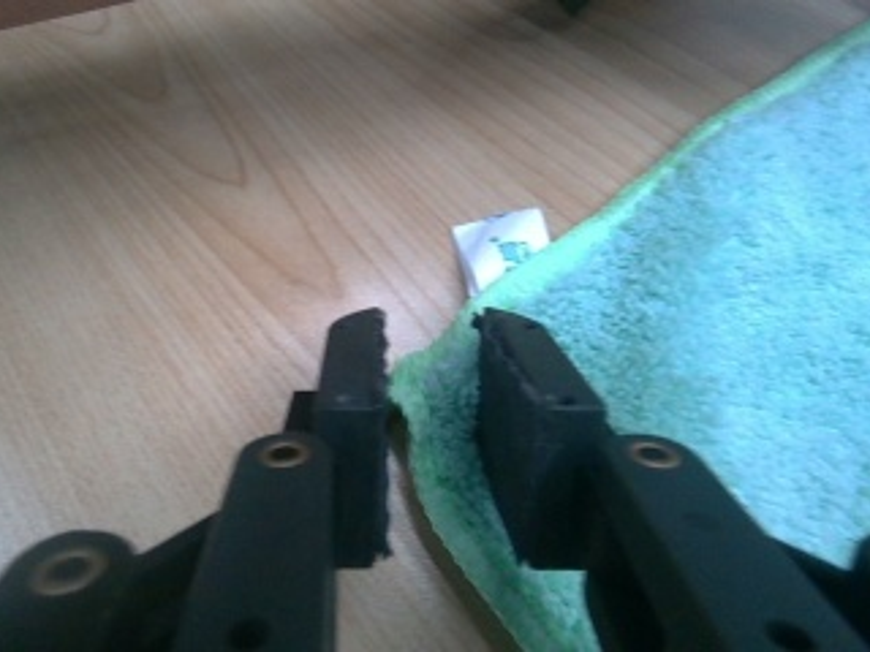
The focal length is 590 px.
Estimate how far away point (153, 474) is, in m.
0.106
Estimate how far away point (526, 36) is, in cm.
17.2
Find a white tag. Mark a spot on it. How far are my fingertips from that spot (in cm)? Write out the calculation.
Where the fingertips would meet: pixel (429, 359), depth ≈ 11.2 cm
White tag: pixel (501, 240), depth ≈ 13.2 cm
Ahead = object depth − fingertip depth = 13.2 − 11.2 = 2.0 cm
Right of the fingertips ≈ 1.8 cm
Down from the fingertips ≈ -2.6 cm
Distance = √(ahead² + right² + down²) = √(2.0² + 1.8² + (-2.6)²) = 3.7 cm
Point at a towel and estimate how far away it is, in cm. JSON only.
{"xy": [746, 300], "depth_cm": 10.7}
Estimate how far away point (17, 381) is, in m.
0.115
